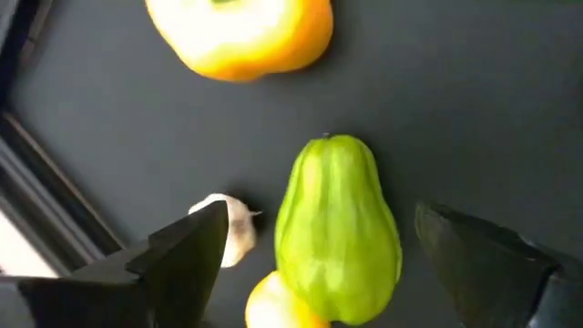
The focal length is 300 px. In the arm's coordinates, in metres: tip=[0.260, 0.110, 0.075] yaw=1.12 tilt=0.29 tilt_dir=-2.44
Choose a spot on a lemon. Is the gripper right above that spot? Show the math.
Lemon: at (272, 305)
Spot straight below the gripper: (335, 187)
Gap right in the image ≈ -0.037 m
Gap up in the image ≈ -0.082 m
Image right, in the arm's axes = (cos(yaw), sin(yaw)) = (cos(1.12), sin(1.12)) = (0.436, 0.900)
Image up, in the arm's axes = (-sin(yaw), cos(yaw)) = (-0.900, 0.436)
Move = gap right * image right + gap up * image up = -0.037 * (0.436, 0.900) + (-0.082) * (-0.900, 0.436) = (0.058, -0.069) m
Goal = tip + move = (0.260, 0.110) + (0.058, -0.069) = (0.318, 0.041) m
Length of the move = sqrt(0.058^2 + (-0.069)^2) = 0.090 m
Lined up (within 0.02 m)? 0.090 >= 0.02, so no
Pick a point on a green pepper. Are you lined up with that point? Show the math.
Green pepper: at (337, 227)
Spot straight below the gripper: (335, 187)
Gap right in the image ≈ 0.002 m
Gap up in the image ≈ -0.019 m
Image right, in the arm's axes = (cos(yaw), sin(yaw)) = (cos(1.12), sin(1.12)) = (0.436, 0.900)
Image up, in the arm's axes = (-sin(yaw), cos(yaw)) = (-0.900, 0.436)
Move = gap right * image right + gap up * image up = 0.002 * (0.436, 0.900) + (-0.019) * (-0.900, 0.436) = (0.018, -0.006) m
Goal = tip + move = (0.260, 0.110) + (0.018, -0.006) = (0.278, 0.104) m
Length of the move = sqrt(0.018^2 + (-0.006)^2) = 0.019 m
Lined up (within 0.02 m)? 0.019 < 0.02, so yes
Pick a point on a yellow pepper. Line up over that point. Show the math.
Yellow pepper: at (242, 33)
Spot straight below the gripper: (335, 187)
Gap right in the image ≈ -0.033 m
Gap up in the image ≈ 0.068 m
Image right, in the arm's axes = (cos(yaw), sin(yaw)) = (cos(1.12), sin(1.12)) = (0.436, 0.900)
Image up, in the arm's axes = (-sin(yaw), cos(yaw)) = (-0.900, 0.436)
Move = gap right * image right + gap up * image up = -0.033 * (0.436, 0.900) + 0.068 * (-0.900, 0.436) = (-0.076, 0.000) m
Goal = tip + move = (0.260, 0.110) + (-0.076, 0.000) = (0.184, 0.110) m
Length of the move = sqrt((-0.076)^2 + 0.000^2) = 0.076 m
Lined up already (within 0.02 m)? 0.076 >= 0.02, so no
